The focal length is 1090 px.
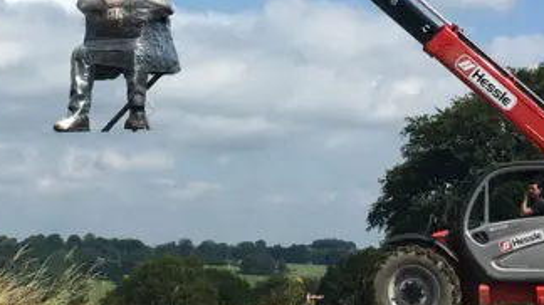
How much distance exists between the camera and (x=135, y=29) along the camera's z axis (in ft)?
25.3

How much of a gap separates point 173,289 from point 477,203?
5323mm

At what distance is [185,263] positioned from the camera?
780 inches

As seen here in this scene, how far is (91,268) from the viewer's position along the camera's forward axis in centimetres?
1166

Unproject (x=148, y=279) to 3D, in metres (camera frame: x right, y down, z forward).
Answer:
(-2.00, 2.05, 17.61)

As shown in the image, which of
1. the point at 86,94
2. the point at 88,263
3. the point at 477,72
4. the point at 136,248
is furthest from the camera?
the point at 136,248

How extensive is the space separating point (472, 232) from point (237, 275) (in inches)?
448

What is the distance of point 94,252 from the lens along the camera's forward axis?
12.5 m

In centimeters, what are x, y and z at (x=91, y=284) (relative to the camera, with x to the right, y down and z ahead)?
(-191, 140, 1148)

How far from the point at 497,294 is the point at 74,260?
531 cm

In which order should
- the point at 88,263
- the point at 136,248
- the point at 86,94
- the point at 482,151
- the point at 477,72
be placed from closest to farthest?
the point at 86,94
the point at 88,263
the point at 477,72
the point at 136,248
the point at 482,151

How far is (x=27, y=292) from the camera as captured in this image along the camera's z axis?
10.7 meters

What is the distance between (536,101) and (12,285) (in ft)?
25.9

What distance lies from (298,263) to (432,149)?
13250mm

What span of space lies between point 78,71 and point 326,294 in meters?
19.4

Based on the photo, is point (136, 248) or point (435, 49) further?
point (136, 248)

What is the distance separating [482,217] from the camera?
548 inches

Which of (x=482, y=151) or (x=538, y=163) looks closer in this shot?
(x=538, y=163)

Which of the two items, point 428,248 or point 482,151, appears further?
point 482,151

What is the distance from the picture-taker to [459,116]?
41.0 m

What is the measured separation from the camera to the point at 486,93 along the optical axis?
15.1 meters

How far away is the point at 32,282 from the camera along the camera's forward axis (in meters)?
10.8

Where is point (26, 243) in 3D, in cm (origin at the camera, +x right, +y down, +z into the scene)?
(-255, 95, 1120)
